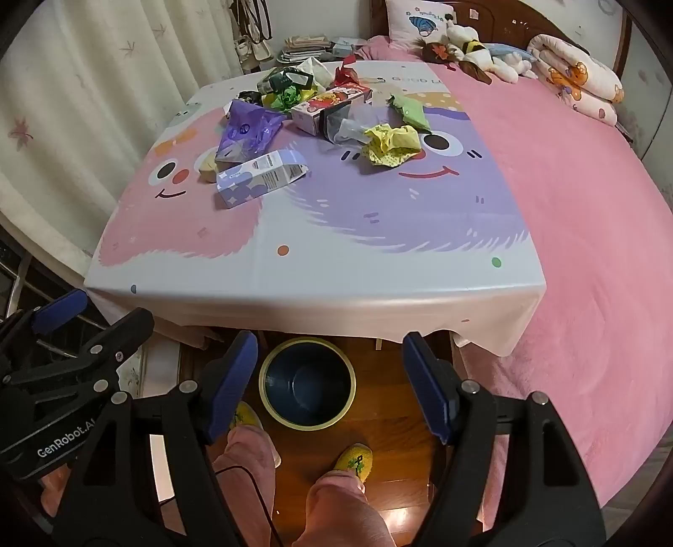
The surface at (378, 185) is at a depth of 29.6 cm.
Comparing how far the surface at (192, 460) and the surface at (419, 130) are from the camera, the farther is the surface at (419, 130).
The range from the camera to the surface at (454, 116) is 36.6 cm.
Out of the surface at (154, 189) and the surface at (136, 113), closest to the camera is the surface at (154, 189).
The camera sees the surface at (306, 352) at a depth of 68.4 cm.
